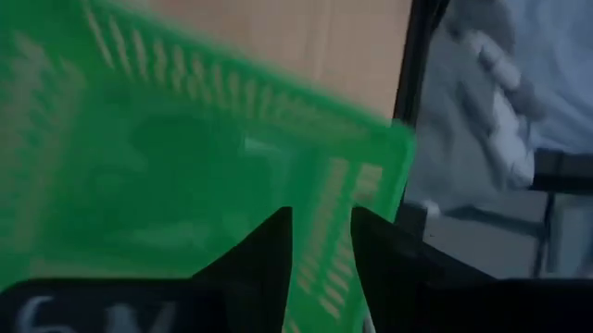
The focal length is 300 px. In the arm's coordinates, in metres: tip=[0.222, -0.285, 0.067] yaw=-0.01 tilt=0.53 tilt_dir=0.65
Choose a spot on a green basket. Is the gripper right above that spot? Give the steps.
Green basket: at (186, 185)
Going straight down, the gripper lands at: (260, 197)
Gap right in the image ≈ -0.042 m
Gap up in the image ≈ 0.008 m
Image right, in the arm's axes = (cos(yaw), sin(yaw)) = (cos(-0.01), sin(-0.01)) = (1.000, -0.010)
Image up, in the arm's axes = (-sin(yaw), cos(yaw)) = (0.010, 1.000)
Move = gap right × image right + gap up × image up = -0.042 × (1.000, -0.010) + 0.008 × (0.010, 1.000) = (-0.042, 0.008) m
New position = tip + move = (0.222, -0.285) + (-0.042, 0.008) = (0.180, -0.277) m
Distance to move = √((-0.042)² + 0.008²) = 0.043 m
Lined up (within 0.02 m)? 0.043 ≥ 0.02, so no
